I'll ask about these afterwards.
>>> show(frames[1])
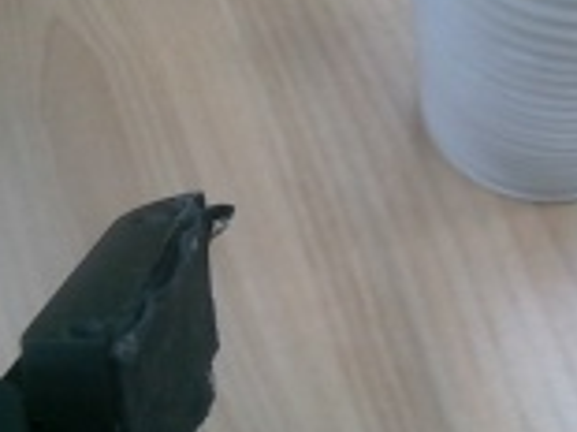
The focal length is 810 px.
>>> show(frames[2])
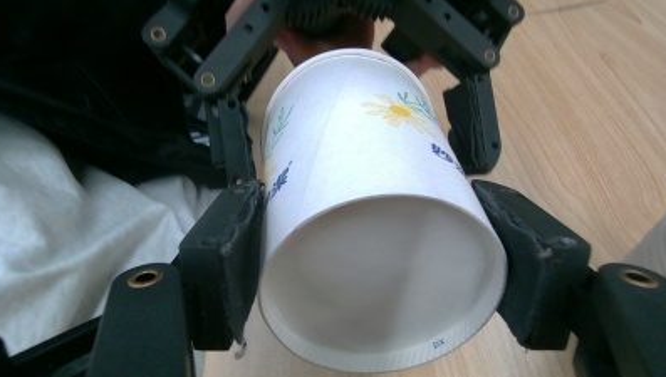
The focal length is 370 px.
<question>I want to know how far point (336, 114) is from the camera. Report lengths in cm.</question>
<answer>About 8.7 cm</answer>
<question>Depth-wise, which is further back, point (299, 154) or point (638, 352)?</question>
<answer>Point (299, 154)</answer>
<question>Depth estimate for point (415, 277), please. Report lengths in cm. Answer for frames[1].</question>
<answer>About 22.0 cm</answer>
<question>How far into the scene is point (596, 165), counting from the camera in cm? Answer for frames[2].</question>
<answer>About 25.7 cm</answer>
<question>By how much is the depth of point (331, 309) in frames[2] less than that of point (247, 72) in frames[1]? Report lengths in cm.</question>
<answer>17.2 cm</answer>
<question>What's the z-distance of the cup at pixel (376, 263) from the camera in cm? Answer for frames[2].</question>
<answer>About 7.3 cm</answer>
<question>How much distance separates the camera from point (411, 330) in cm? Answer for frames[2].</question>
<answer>About 8.1 cm</answer>
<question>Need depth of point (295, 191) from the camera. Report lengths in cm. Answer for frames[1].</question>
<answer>About 23.4 cm</answer>
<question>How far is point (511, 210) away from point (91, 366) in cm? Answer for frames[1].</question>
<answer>About 17.0 cm</answer>
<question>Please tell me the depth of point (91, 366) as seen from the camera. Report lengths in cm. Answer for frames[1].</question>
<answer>About 7.0 cm</answer>
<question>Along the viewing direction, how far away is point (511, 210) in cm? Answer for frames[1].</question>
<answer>About 22.0 cm</answer>
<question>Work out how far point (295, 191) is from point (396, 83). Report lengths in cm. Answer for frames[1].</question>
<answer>About 4.4 cm</answer>
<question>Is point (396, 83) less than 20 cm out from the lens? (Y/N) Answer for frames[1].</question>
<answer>N</answer>
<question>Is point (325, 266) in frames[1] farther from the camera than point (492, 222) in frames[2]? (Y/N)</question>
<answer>Y</answer>
